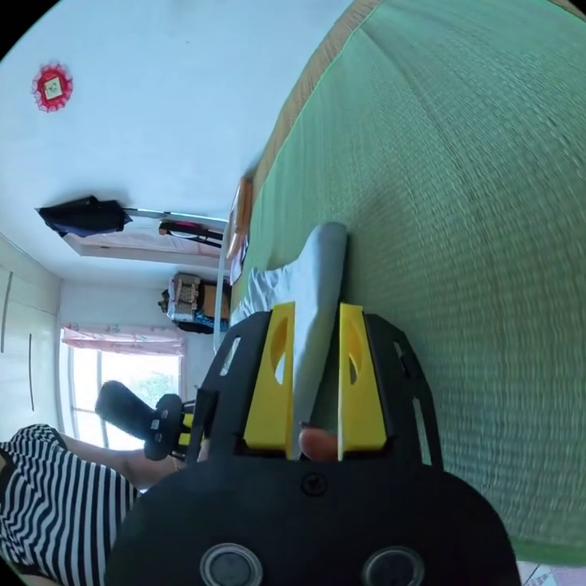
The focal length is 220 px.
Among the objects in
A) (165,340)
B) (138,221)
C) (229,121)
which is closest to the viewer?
(229,121)

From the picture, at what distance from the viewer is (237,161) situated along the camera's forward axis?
1.28 m

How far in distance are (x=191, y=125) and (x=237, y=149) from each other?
1.009ft

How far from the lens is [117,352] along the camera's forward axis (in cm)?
339.7

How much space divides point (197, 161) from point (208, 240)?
874 mm

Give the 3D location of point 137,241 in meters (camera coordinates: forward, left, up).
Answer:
(2.327, 1.845, 0.637)

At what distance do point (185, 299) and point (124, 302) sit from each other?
1540mm

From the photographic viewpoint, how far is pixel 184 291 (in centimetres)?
311.2

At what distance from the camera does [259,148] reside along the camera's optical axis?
117.7 centimetres

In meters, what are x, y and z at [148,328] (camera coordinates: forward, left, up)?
(3.555, 2.581, -0.567)

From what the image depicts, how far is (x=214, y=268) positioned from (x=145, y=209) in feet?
4.72

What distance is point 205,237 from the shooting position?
1.99 meters

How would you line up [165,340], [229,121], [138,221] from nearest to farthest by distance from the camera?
[229,121], [138,221], [165,340]

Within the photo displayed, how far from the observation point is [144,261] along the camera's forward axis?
8.927ft

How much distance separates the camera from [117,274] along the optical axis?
10.221 feet

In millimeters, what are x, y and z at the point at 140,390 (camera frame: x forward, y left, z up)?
(3494, 2931, -1739)

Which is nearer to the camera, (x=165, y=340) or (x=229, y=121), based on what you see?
(x=229, y=121)

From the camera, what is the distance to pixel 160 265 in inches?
114.38

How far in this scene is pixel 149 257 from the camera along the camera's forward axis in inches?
106.74

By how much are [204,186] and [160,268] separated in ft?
6.62

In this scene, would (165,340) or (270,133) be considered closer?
(270,133)

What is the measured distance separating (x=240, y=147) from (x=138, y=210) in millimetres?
1179
